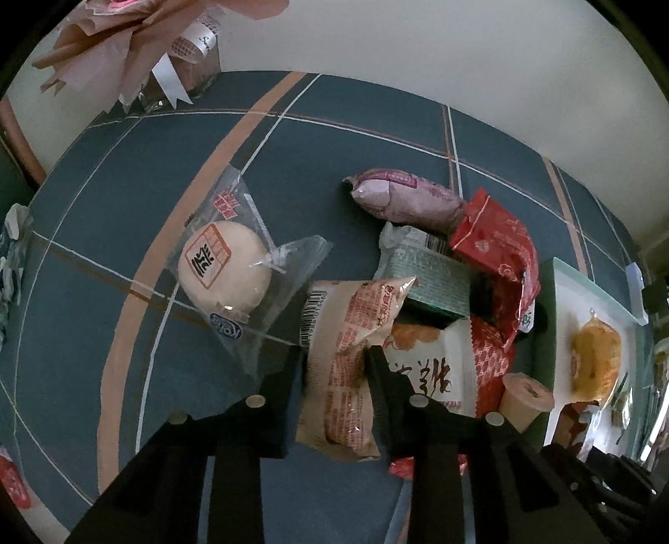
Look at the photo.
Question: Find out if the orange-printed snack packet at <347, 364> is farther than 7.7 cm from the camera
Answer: yes

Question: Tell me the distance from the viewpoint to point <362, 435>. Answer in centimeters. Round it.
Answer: Approximately 10 cm.

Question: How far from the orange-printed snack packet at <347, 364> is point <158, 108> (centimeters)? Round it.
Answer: Roughly 51 cm.

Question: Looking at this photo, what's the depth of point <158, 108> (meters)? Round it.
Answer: Looks like 0.29 m.

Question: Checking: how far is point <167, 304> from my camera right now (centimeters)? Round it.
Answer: It's 19 cm away.

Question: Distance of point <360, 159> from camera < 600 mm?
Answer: yes

